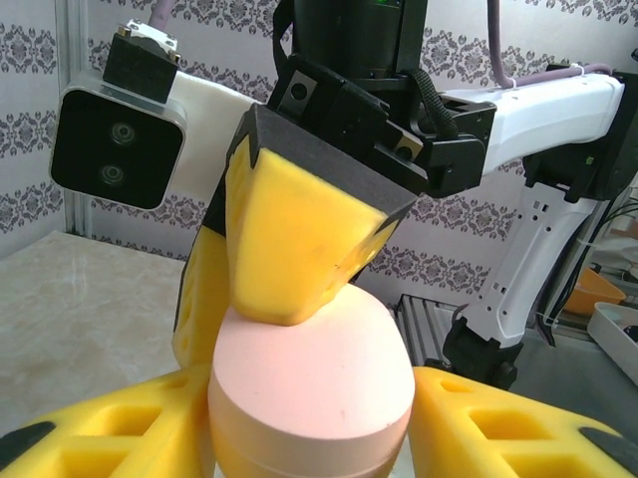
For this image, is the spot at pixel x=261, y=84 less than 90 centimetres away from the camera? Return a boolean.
true
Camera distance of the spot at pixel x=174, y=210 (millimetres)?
835 millimetres
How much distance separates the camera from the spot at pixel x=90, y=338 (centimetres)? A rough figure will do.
55 centimetres
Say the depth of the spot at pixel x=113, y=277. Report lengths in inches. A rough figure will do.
27 inches
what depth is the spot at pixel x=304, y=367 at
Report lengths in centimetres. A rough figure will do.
7 centimetres
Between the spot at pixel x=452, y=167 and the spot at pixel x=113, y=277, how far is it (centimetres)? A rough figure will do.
64 centimetres
